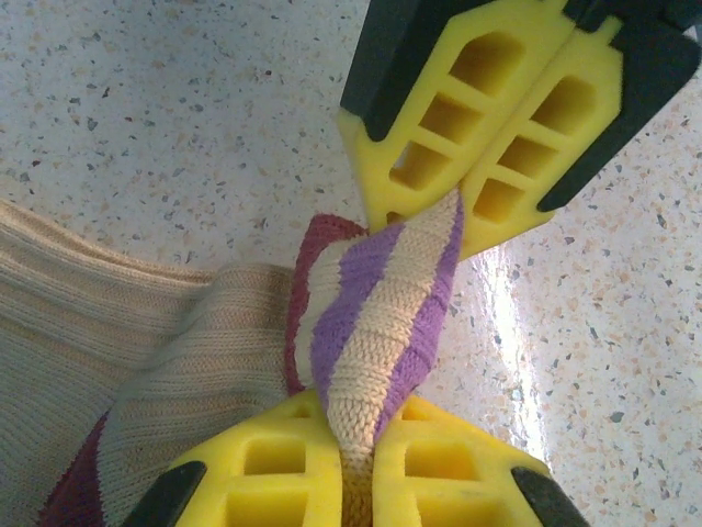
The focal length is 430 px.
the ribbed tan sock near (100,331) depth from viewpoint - 13.0 cm
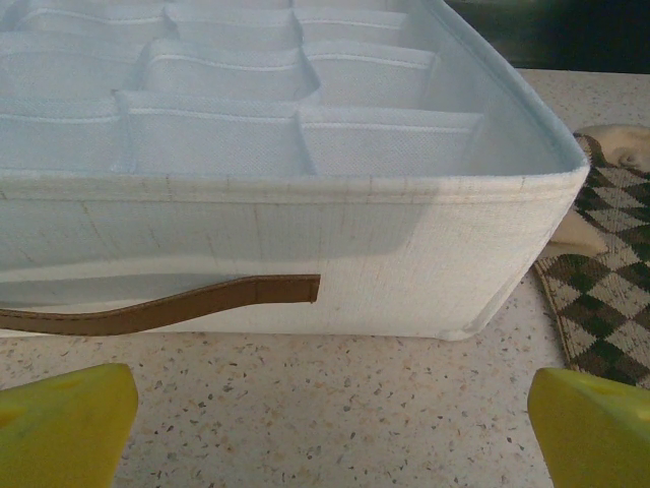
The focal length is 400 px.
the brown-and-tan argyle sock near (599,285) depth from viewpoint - 21.4 cm
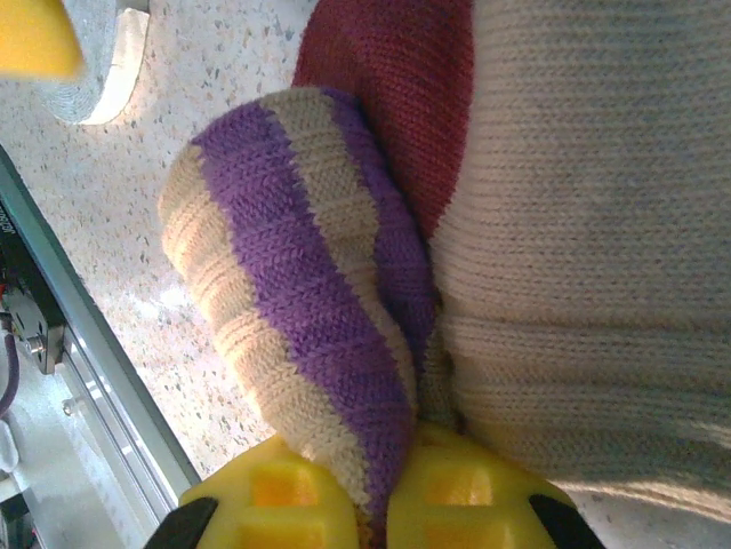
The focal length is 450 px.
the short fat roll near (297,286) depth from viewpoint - 6.9 cm
